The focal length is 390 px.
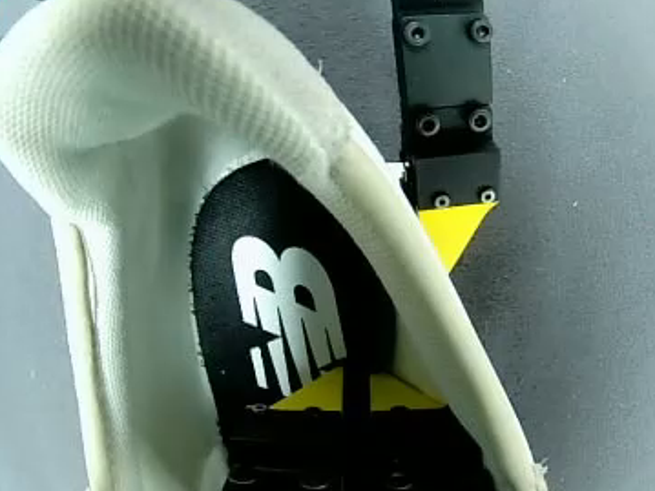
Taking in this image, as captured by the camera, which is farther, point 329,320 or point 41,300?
point 41,300

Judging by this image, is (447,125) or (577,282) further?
(577,282)

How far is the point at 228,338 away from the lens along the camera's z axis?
0.110 m

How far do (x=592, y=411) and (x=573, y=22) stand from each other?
185 millimetres

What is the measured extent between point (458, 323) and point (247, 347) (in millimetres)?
67

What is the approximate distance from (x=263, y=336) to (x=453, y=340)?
62 millimetres

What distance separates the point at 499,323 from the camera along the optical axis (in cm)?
13.3

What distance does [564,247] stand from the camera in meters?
0.133

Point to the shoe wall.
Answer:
[163,125]

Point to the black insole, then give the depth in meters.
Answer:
[280, 305], 0.110 meters

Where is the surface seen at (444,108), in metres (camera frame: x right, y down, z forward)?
(0.025, -0.030, 0.078)

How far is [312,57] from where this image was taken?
150 mm

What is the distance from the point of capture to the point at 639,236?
0.129 metres

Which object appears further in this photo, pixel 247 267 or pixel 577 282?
pixel 577 282

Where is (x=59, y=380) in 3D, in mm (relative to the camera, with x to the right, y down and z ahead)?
(-135, 69, 151)

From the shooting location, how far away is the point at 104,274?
76mm

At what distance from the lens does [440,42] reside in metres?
0.070

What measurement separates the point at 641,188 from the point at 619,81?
55mm

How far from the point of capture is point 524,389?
0.425 feet
